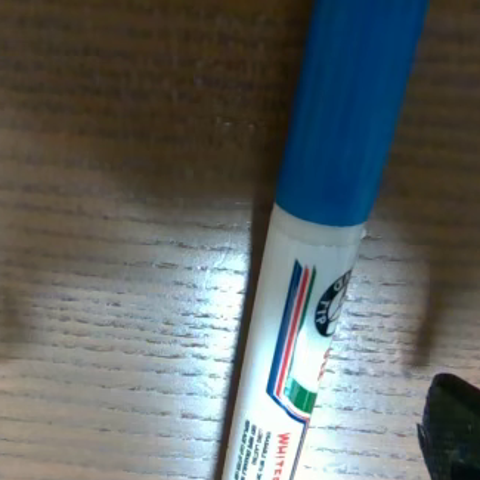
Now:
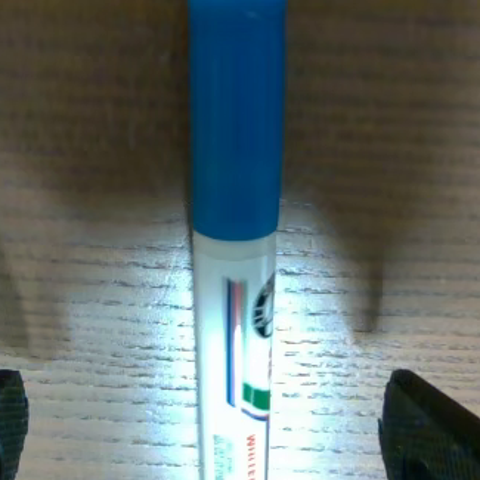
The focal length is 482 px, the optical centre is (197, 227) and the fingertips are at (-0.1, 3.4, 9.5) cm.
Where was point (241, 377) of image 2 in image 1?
[289, 371]
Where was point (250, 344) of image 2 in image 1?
[306, 340]
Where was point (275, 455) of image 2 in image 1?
[308, 457]
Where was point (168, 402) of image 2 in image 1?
[196, 394]
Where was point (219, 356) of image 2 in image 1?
[269, 346]
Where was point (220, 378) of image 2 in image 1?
[265, 370]
